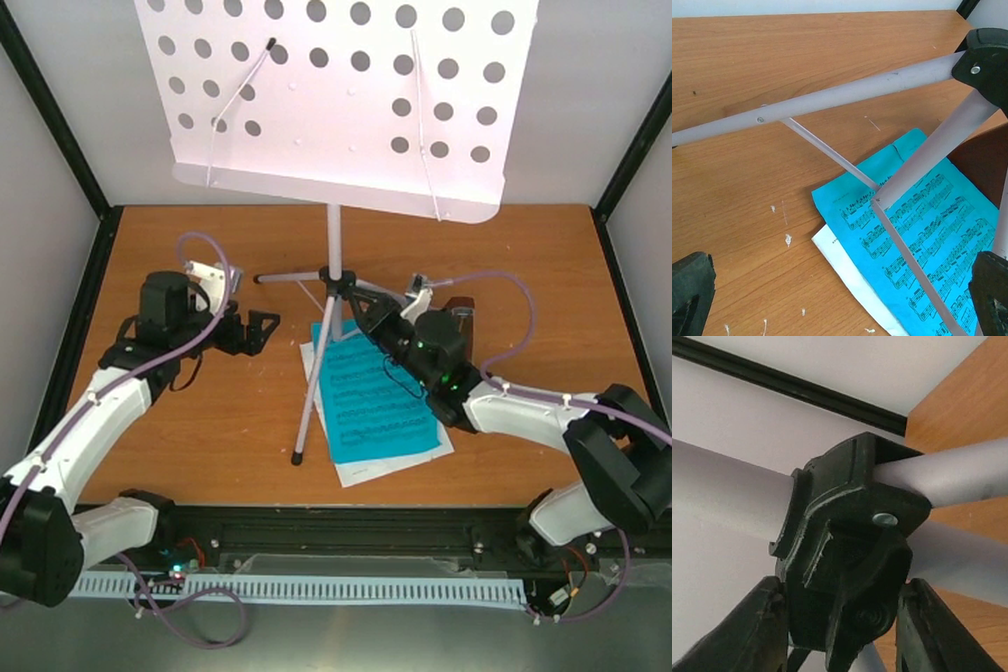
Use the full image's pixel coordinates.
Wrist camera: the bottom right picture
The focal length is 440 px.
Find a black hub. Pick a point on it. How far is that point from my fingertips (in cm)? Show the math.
Where the fingertips would meet: pixel (845, 595), depth ≈ 9.6 cm
Black hub: pixel (845, 536), depth ≈ 9.9 cm
Forward = object depth − fingertip depth = 9.9 − 9.6 = 0.3 cm
Right of the fingertips ≈ 0.0 cm
Down from the fingertips ≈ -1.2 cm
Straight-line distance = √(forward² + right² + down²) = √(0.3² + 0.0² + (-1.2)²) = 1.2 cm
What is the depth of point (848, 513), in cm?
10.0
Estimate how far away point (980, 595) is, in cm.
12.7
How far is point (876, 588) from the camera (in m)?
0.091
